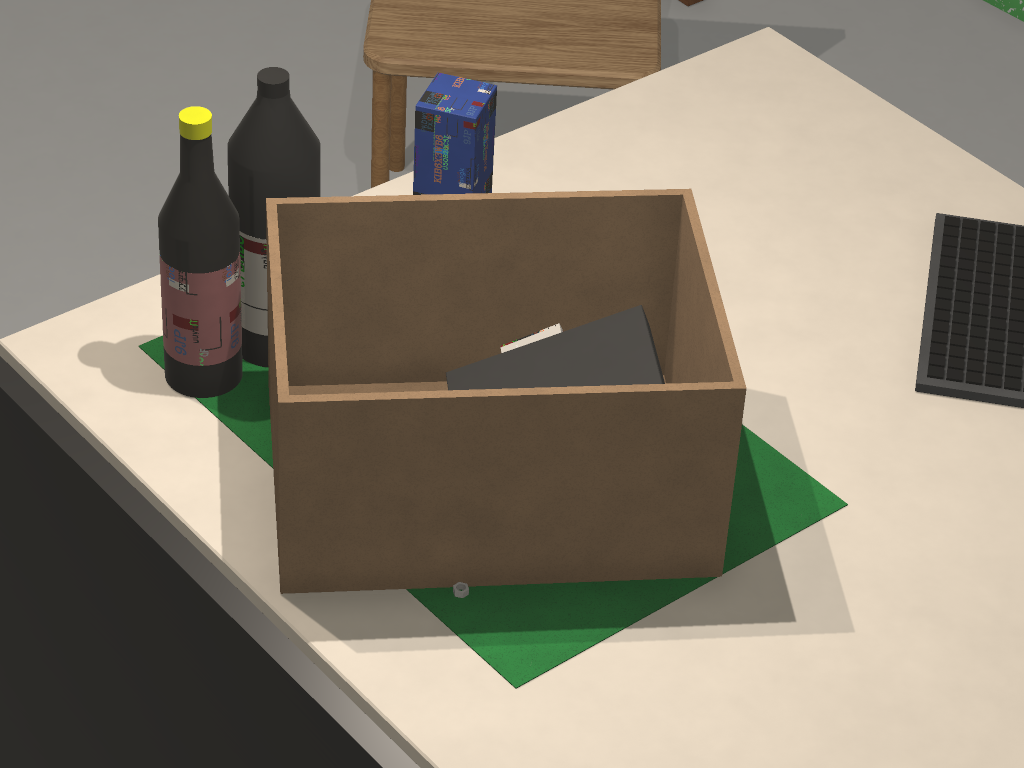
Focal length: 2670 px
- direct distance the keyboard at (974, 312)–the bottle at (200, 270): 80 centimetres.
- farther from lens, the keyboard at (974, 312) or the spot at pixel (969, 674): The keyboard at (974, 312).
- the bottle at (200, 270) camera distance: 249 centimetres.
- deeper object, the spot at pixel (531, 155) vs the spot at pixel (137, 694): The spot at pixel (531, 155).
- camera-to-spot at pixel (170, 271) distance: 250 centimetres.
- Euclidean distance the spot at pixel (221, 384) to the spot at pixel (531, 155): 53 centimetres.
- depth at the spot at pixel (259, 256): 255 centimetres.
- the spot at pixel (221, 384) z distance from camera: 259 centimetres.
